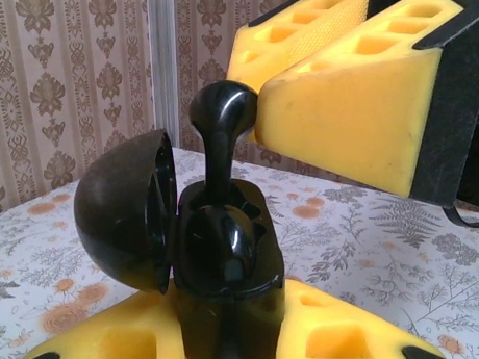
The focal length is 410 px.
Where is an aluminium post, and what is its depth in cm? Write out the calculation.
Pixel: (158, 20)
Opposite edges: (148, 27), (175, 25)
Size in the image = sqrt((175 - 148)^2 + (27 - 25)^2) = 27 px
True size ≈ 5.7 cm
Depth = focal length * true size / size in the image = 410 * 5.7 / 27 = 86.6 cm
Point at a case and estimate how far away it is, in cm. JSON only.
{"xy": [229, 301], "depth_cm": 6.4}
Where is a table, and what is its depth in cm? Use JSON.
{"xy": [406, 249], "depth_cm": 52.3}
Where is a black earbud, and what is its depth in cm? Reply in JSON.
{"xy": [221, 129], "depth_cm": 8.0}
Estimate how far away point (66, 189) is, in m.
0.696
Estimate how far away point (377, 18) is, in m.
0.104
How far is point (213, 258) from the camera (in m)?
0.067
